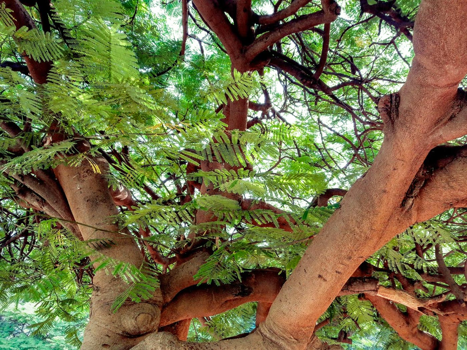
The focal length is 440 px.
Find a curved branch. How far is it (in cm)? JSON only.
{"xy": [222, 296], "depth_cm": 184.7}
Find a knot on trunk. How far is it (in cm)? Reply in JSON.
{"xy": [139, 318], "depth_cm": 154.2}
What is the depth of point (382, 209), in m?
1.298
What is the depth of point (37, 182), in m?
1.782
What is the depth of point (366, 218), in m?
1.318
